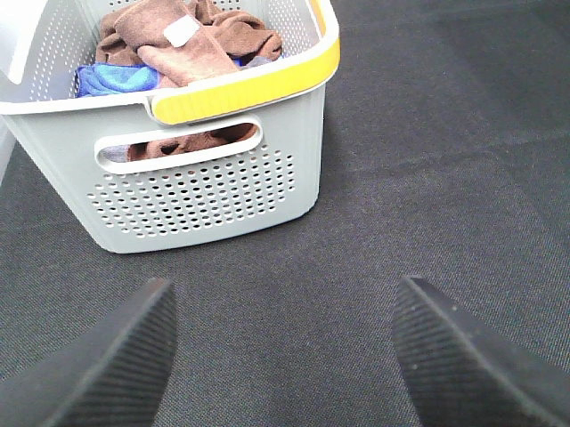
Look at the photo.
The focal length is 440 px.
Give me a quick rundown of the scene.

A light grey perforated basket with a yellow strip on its rim sits at the upper left on dark fabric. It holds crumpled brown cloths, one with a white tag, plus a bit of blue cloth. Two dark, blurry gripper fingers show at the bottom, and the fabric between them and the basket is clear.

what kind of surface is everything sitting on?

dark, black woven fabric

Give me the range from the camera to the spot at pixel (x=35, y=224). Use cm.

about 45.9 centimetres

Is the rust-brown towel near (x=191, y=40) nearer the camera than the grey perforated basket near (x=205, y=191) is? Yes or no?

no

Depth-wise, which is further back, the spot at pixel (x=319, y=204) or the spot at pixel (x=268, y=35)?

the spot at pixel (x=268, y=35)

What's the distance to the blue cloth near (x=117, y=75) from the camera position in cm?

about 48.6 centimetres

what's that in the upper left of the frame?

It's a light grey plastic laundry basket with small round holes, a yellow strip on its rim, and cloths inside.

